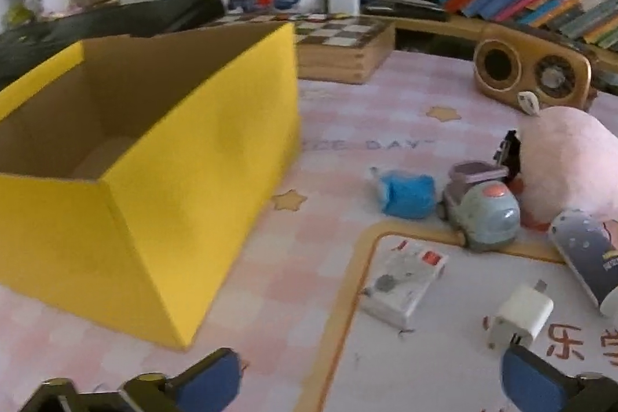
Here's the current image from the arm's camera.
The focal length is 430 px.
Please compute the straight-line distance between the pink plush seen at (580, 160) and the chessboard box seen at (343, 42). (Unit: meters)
Around 0.322m
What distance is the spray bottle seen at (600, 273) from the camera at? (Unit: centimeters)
Around 24.0cm
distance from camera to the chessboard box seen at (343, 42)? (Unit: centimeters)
Around 46.1cm
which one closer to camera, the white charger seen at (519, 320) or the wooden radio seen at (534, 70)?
The white charger
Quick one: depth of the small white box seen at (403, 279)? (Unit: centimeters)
Around 25.1cm
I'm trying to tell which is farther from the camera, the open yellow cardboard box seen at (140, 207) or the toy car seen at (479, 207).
The toy car
